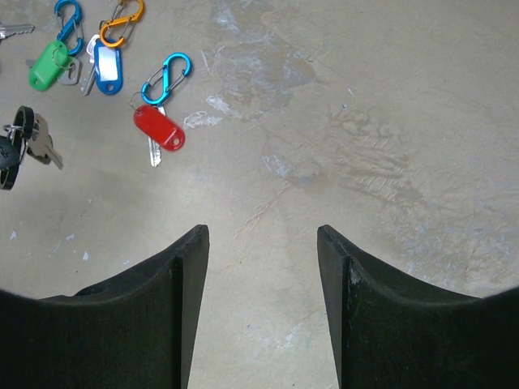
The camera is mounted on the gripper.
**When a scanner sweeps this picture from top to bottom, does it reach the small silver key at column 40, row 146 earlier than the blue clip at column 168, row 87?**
no

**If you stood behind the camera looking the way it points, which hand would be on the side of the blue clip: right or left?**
left

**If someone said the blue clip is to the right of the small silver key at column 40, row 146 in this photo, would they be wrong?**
no

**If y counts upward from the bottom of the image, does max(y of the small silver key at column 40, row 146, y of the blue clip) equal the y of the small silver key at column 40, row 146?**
no

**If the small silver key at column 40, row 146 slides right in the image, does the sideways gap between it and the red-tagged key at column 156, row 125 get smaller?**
yes

